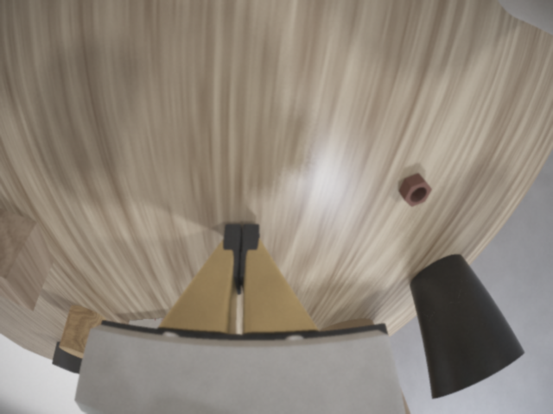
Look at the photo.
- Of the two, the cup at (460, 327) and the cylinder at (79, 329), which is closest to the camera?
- the cup
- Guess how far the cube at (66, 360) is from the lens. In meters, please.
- 0.257m
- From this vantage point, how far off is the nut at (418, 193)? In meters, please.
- 0.103m
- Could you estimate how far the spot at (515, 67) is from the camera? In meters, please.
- 0.061m
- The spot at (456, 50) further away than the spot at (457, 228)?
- nope
